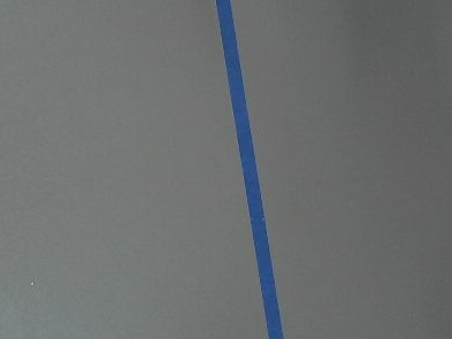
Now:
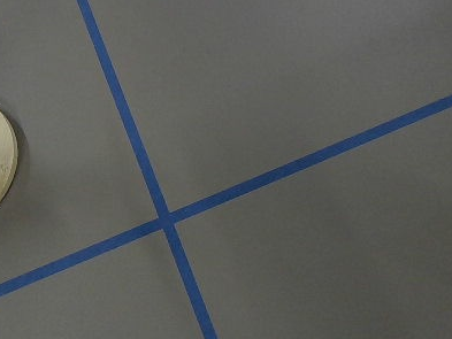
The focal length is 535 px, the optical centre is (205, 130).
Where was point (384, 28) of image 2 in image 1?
out of view
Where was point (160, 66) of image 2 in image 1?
out of view
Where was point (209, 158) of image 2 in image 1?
out of view
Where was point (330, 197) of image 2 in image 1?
out of view
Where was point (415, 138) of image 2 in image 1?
out of view
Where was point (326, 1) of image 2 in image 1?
out of view
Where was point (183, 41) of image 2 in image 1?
out of view
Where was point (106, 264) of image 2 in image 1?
out of view
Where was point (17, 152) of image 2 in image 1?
out of view
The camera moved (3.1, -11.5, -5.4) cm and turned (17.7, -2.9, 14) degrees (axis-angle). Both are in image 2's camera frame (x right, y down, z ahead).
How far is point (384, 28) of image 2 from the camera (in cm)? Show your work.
In image 1: out of view, so can't triangulate
Depth by eye ≈ 49.7 cm
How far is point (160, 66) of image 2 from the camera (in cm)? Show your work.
In image 1: out of view, so can't triangulate
Depth by eye ≈ 50.3 cm
